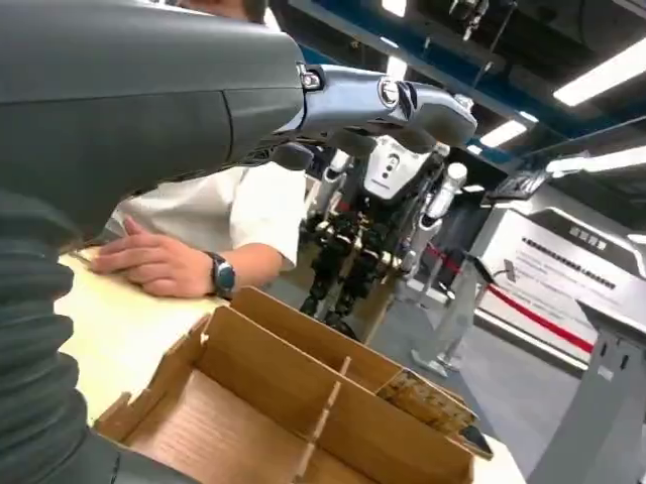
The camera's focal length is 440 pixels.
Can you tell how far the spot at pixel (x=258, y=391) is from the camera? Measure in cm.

Roughly 29.8 cm.

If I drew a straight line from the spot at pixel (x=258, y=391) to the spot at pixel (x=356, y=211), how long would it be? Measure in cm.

approx 190.2 cm

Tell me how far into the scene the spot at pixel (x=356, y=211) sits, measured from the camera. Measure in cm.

Roughly 217.2 cm.

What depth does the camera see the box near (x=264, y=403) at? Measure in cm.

It's about 29.8 cm away.

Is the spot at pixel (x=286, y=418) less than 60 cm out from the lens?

yes

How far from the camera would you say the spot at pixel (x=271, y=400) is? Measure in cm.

Roughly 29.6 cm from the viewpoint.

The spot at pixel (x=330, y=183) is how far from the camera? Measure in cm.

Approximately 222.7 cm.

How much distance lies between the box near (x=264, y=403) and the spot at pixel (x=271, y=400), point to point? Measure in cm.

Estimated: 0.5 cm.

